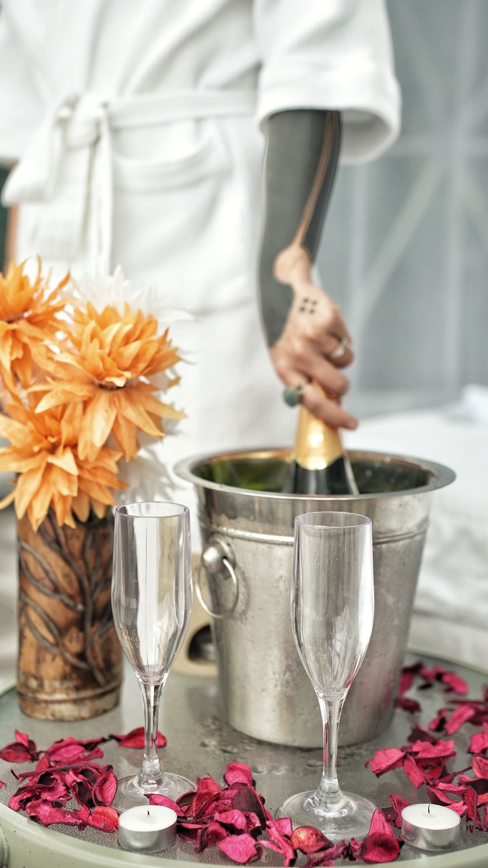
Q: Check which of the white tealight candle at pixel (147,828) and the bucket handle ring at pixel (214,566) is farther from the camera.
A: The bucket handle ring.
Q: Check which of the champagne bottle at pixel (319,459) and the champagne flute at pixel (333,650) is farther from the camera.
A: The champagne bottle.
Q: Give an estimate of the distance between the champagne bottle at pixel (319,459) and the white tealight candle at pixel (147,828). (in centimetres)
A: Around 36.7 centimetres.
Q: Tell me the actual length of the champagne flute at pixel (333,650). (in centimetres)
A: Around 21.0 centimetres.
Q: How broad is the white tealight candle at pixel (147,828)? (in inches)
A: Around 1.4 inches.
